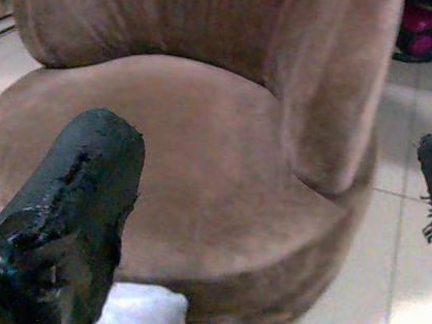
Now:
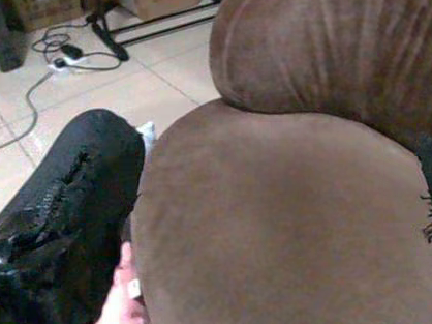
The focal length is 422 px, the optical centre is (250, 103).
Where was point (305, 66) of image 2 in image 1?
[104, 18]
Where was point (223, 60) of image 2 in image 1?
[30, 27]
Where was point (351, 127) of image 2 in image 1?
[155, 58]
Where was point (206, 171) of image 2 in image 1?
[37, 112]
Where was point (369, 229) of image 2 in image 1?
[173, 110]
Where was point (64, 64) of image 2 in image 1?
out of view
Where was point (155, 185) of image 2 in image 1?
out of view
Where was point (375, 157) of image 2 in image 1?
[175, 71]
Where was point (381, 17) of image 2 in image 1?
out of view
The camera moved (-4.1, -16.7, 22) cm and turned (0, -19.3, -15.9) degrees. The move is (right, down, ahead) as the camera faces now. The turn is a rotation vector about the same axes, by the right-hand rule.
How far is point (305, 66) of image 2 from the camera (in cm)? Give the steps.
Same point in image 1: (104, 18)
Lens distortion: small
Without the rotation = (104, 18) rotated by (0, 19.3, 15.9) degrees = (277, 6)
Shift in y = 6 - 66 = -60 px
Pixels from centre = 6 - 103 = -97 px
Depth = (focal length * move down - pixels from centre * move ahead) / shift = (422 * (-16.7) - (-97) * 22) / (-60) = (-7047.4 - (-2134)) / (-60) = -4913.4 / (-60) = 81.9 cm
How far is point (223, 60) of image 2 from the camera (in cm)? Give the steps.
Same point in image 1: (30, 27)
Lens distortion: small
Without the rotation = (30, 27) rotated by (0, 19.3, 15.9) degrees = (213, 1)
Shift in y = 1 - 60 = -59 px
Pixels from centre = 1 - 103 = -102 px
Depth = (focal length * move down - pixels from centre * move ahead) / shift = (422 * (-16.7) - (-102) * 22) / (-59) = (-7047.4 - (-2244)) / (-59) = -4803.4 / (-59) = 81.4 cm
